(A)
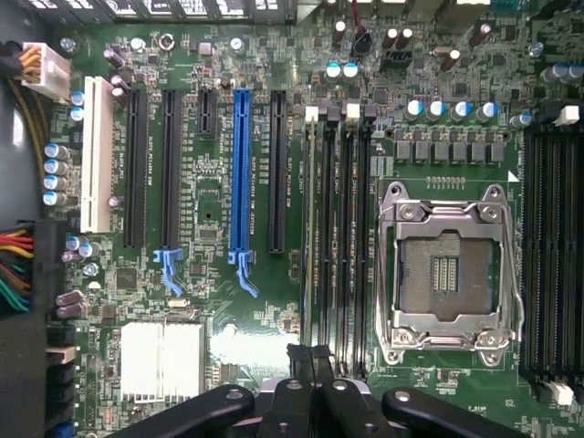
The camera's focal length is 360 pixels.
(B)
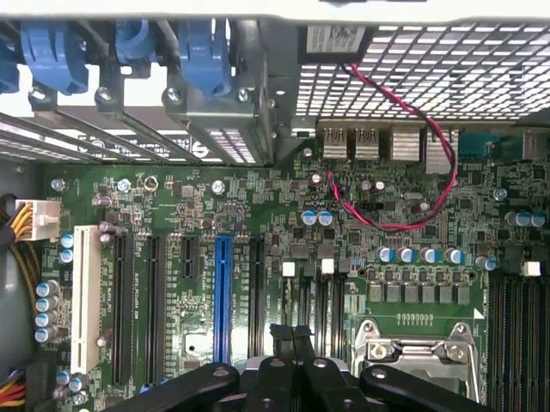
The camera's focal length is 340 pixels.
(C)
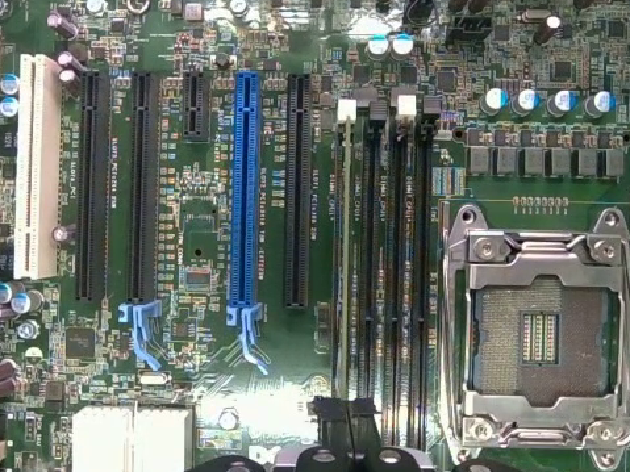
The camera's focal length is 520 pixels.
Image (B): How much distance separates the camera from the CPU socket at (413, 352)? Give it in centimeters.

About 19.7 centimetres.

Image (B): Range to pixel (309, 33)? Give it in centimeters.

About 6.5 centimetres.

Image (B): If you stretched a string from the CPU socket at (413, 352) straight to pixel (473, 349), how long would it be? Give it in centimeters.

About 3.7 centimetres.

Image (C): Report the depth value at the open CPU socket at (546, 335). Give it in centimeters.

About 20.0 centimetres.

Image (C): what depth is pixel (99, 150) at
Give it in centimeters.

About 20.7 centimetres.

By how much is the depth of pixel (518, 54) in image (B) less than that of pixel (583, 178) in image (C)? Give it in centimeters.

10.2 centimetres.

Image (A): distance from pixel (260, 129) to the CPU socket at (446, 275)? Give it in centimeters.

About 13.4 centimetres.

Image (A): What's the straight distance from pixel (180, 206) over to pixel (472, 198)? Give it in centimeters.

About 16.7 centimetres.

